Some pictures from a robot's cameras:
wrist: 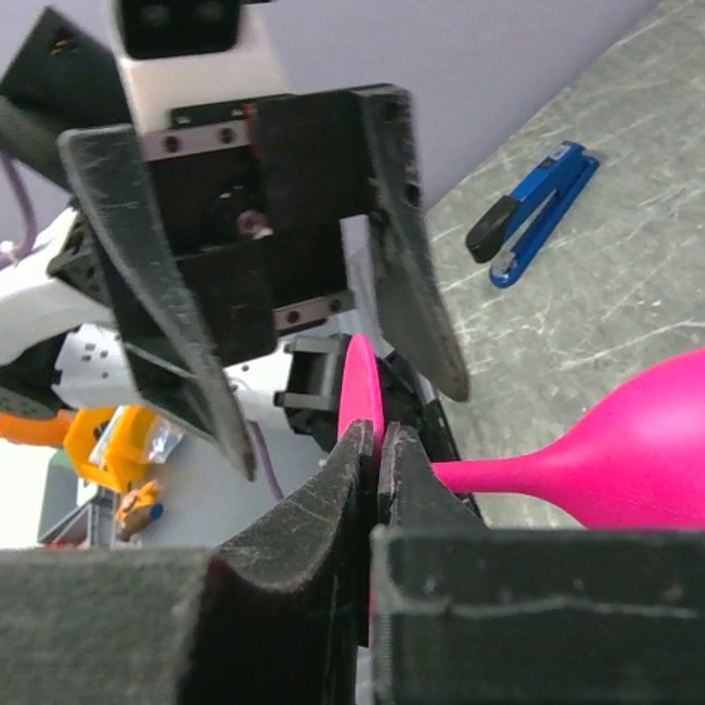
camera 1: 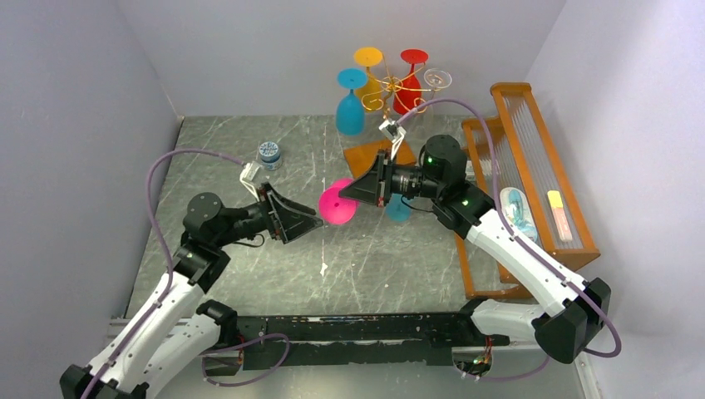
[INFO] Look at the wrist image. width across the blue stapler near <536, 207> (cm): 5.6
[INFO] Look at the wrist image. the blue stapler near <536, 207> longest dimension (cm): 14.0
